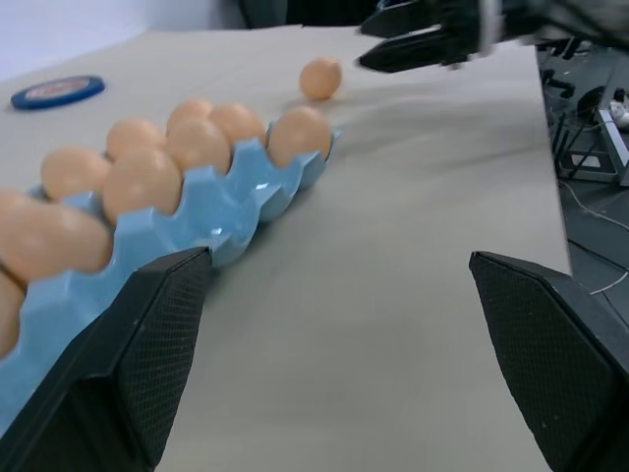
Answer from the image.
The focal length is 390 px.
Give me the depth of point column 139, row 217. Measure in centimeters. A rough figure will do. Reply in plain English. In this image, the depth of point column 139, row 217 is roughly 18 centimeters.
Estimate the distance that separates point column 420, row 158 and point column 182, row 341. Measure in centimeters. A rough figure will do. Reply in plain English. In the real scene, point column 420, row 158 and point column 182, row 341 are separated by 27 centimeters, point to point.
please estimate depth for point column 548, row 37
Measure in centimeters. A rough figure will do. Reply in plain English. The distance from the camera to point column 548, row 37 is 32 centimeters.
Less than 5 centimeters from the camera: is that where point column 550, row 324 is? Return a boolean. false
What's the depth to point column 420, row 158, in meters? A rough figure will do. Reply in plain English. Point column 420, row 158 is at a depth of 0.31 meters.
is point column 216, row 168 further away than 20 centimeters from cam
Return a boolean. true
